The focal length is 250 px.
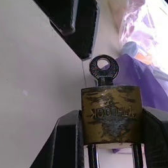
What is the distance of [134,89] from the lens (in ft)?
0.34

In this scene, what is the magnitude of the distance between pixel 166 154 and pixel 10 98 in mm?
196

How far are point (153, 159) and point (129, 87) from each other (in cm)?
3.2

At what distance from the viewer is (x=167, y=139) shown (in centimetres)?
7.0

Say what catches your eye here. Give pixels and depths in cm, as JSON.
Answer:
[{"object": "brass padlock", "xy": [110, 122], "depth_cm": 9.5}, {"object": "key", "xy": [104, 70], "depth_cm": 12.0}]

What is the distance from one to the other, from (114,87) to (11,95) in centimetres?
16.4

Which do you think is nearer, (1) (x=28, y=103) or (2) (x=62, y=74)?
(1) (x=28, y=103)

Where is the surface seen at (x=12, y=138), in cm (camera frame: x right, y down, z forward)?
(-6.4, 4.8, 22.0)

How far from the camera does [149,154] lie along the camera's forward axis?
0.09 metres

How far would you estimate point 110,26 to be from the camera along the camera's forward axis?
504 mm

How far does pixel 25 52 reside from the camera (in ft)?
0.95

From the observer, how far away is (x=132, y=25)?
0.45 metres

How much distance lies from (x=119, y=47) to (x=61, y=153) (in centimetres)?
42.2

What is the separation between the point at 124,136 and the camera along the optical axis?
9.3cm

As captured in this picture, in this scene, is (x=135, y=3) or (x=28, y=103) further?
(x=135, y=3)

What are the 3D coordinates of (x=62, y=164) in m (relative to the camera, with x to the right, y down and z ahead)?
(-0.006, 0.021, 0.065)

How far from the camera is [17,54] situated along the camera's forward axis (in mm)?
277
